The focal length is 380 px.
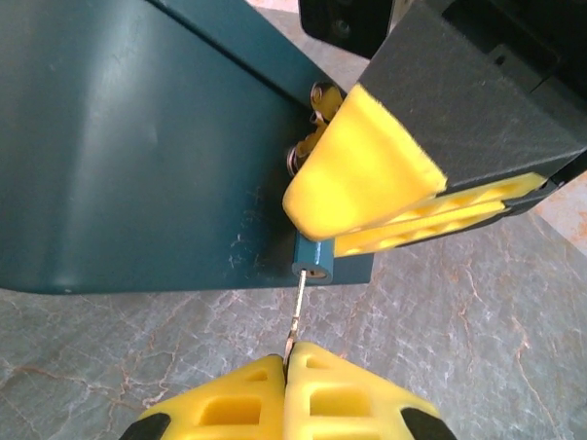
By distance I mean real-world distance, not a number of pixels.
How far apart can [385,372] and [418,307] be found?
0.086 meters

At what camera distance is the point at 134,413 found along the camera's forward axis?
187 millimetres

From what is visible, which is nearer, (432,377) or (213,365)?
(213,365)

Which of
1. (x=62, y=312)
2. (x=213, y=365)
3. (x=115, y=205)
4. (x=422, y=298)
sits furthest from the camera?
(x=422, y=298)

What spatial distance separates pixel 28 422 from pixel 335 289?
213 mm

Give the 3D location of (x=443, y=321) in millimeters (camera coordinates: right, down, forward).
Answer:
(135, 92, 346)

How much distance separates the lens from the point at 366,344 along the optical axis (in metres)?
0.288

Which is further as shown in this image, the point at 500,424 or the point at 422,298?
the point at 422,298

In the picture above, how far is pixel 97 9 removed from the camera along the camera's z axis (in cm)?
6.4

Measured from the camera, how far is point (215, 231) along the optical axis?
94mm

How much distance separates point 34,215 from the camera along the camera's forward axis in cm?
6.1

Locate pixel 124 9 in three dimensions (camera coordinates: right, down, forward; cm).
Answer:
(-3.0, -3.7, 6.7)

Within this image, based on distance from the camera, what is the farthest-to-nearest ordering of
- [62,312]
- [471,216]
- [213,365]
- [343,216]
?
[213,365] → [62,312] → [471,216] → [343,216]

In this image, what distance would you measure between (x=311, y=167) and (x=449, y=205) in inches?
1.48

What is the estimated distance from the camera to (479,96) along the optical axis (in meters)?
0.095

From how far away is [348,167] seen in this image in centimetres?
9.6

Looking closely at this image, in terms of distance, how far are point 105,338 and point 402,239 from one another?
16.7 cm

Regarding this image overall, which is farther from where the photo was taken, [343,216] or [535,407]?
[535,407]

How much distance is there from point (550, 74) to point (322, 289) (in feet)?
0.742

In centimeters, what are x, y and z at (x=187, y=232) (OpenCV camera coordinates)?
(-2.4, 0.3, 8.7)

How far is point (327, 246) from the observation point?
0.342 feet

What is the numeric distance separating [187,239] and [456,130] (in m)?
0.068

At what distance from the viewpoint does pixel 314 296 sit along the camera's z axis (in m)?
0.295
